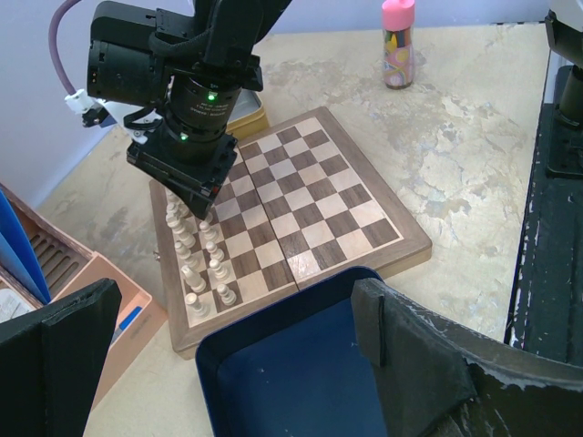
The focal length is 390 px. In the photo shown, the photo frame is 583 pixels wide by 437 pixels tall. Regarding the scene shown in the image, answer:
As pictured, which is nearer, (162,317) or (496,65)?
(162,317)

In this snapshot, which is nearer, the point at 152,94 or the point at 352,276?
the point at 152,94

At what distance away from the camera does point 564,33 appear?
1.338ft

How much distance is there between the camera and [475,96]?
56.6cm

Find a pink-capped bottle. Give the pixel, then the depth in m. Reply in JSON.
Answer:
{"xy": [395, 41], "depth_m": 0.562}

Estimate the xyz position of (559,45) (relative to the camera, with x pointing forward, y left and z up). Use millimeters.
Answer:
(424, -275, 177)

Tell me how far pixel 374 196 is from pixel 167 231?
0.263m

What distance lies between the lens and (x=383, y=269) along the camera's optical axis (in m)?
0.406

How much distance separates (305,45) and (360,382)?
64.2cm

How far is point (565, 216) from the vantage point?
416 millimetres

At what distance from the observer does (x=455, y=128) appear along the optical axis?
0.536m

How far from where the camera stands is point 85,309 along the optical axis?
113mm

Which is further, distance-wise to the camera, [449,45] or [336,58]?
[336,58]

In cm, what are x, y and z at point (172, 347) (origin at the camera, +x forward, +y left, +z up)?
(39.2, 12.2, -13.2)

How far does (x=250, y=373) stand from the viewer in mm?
379

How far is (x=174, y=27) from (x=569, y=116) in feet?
1.470

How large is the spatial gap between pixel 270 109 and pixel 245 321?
40.6cm

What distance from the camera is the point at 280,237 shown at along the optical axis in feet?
1.479

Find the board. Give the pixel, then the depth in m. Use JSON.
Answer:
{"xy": [325, 195], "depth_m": 0.478}
